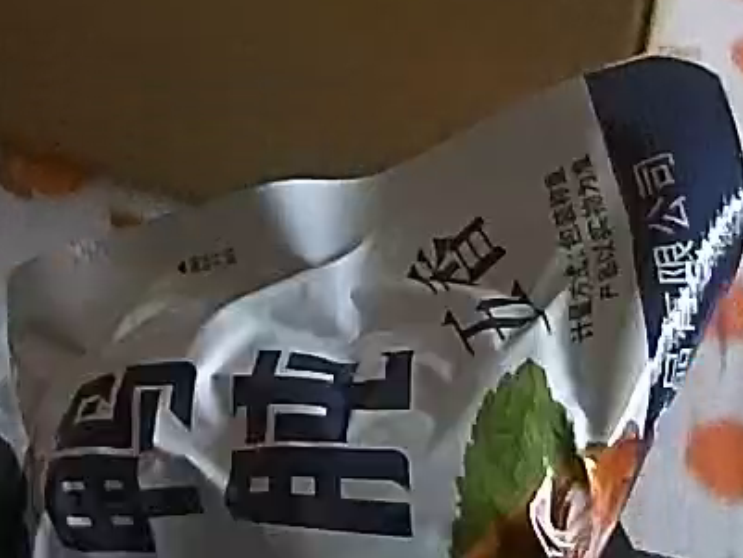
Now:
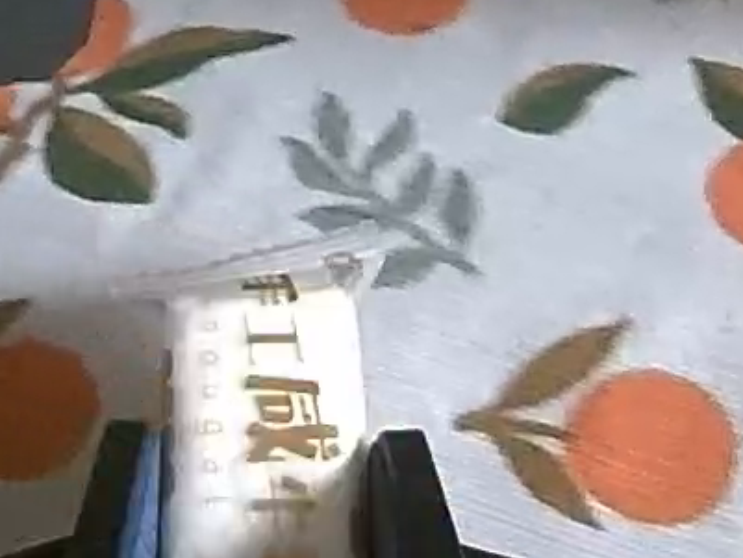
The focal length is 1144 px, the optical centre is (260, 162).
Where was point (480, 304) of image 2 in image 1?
hidden
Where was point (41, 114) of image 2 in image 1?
out of view
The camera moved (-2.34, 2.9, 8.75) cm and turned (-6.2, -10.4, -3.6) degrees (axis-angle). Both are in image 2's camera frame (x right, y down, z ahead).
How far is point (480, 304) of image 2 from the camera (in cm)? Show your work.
Match in image 1: hidden, so can't triangulate
Depth by eye ≈ 14.7 cm
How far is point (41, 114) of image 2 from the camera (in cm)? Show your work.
Match in image 1: out of view, so can't triangulate
Depth by eye ≈ 18.2 cm
